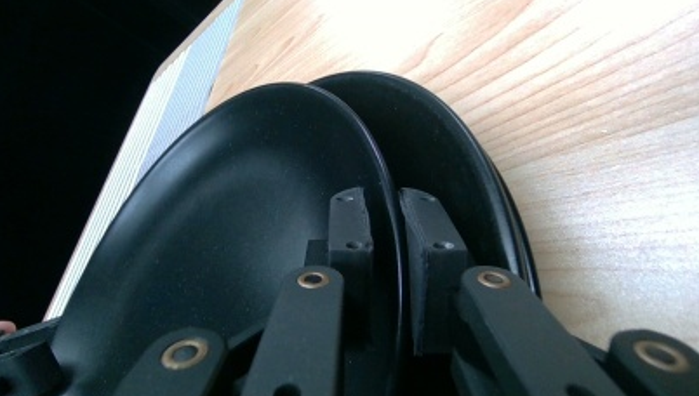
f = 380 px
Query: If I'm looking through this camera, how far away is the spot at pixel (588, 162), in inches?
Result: Roughly 4.5in.
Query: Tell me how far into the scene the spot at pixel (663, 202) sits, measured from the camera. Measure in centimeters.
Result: Roughly 9.7cm.
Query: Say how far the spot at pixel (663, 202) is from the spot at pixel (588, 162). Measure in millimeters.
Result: Roughly 22mm.
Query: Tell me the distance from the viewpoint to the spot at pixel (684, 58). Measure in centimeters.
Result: Roughly 10.7cm.
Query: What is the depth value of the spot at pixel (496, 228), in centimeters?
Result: Roughly 7.9cm.
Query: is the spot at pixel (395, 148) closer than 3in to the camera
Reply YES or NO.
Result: NO.
